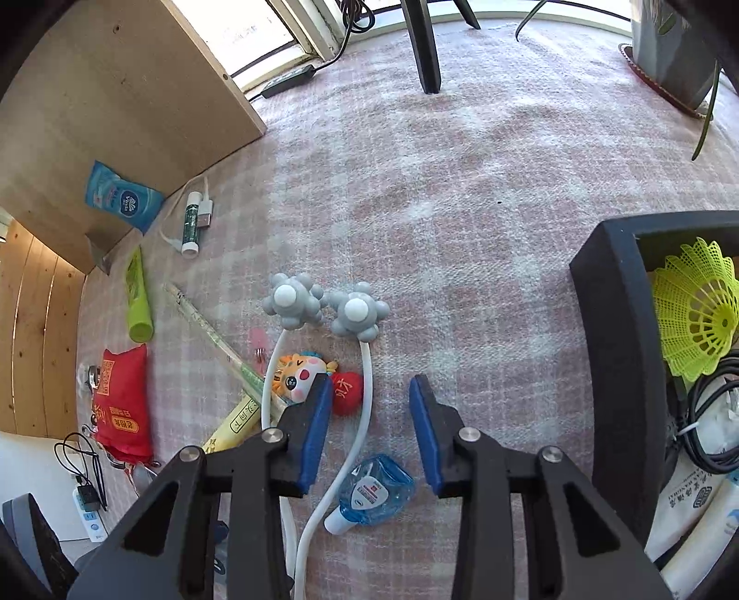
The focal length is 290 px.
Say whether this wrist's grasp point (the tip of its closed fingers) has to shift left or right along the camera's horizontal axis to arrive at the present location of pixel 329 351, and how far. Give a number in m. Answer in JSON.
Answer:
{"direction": "left", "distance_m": 0.023}

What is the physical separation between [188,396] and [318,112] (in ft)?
0.84

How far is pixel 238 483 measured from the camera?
55 mm

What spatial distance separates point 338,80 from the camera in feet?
0.68

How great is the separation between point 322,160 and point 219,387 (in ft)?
0.57

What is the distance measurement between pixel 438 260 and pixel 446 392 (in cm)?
6.4

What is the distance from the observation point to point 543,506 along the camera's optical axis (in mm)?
50

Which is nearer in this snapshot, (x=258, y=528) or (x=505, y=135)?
(x=258, y=528)

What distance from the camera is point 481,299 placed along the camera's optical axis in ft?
0.42

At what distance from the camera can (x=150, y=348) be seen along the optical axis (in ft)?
0.69

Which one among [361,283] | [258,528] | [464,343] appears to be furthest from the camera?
[361,283]

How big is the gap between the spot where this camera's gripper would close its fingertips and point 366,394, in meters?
0.007

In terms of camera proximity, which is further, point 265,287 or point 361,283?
point 265,287

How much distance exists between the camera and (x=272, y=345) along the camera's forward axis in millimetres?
159

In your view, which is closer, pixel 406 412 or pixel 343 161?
pixel 406 412

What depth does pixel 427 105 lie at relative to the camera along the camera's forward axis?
165mm

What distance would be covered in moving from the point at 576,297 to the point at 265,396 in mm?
165

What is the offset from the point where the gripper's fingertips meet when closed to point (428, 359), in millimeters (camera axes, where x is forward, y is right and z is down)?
(0, 25, -12)

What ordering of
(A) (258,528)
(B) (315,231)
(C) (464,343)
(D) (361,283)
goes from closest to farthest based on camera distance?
1. (A) (258,528)
2. (C) (464,343)
3. (D) (361,283)
4. (B) (315,231)

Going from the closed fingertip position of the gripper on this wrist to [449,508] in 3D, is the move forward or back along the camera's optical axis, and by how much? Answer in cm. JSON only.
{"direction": "back", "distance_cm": 2.1}

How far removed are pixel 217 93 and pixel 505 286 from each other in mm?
267

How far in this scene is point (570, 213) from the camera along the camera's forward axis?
0.12m

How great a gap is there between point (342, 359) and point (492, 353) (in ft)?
0.24

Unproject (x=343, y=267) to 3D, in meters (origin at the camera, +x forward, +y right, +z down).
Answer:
(0.155, -0.015, -0.022)

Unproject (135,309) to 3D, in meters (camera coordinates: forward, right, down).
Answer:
(0.199, -0.223, 0.002)

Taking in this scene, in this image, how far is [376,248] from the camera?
15.1 centimetres

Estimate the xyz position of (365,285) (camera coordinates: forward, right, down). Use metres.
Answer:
(0.145, -0.003, -0.011)
